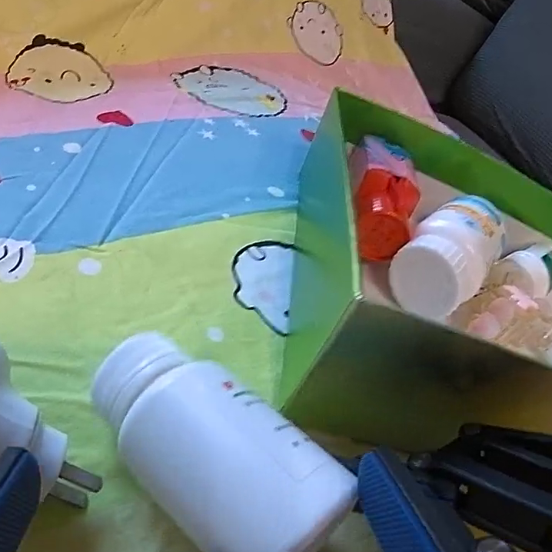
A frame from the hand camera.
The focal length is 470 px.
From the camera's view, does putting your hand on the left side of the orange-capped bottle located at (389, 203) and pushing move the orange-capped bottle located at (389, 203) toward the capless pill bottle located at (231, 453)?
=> no
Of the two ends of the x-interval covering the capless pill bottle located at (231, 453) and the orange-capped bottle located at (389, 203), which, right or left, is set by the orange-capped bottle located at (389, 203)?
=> right
